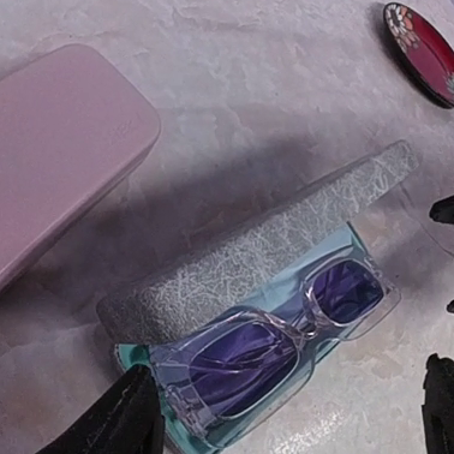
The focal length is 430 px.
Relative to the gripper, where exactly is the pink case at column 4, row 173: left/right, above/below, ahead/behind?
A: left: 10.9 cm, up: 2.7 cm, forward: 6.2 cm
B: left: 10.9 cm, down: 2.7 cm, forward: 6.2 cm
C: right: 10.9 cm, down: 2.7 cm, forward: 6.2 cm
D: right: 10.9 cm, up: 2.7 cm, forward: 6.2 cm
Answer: A: left: 10.9 cm, up: 2.7 cm, forward: 6.2 cm
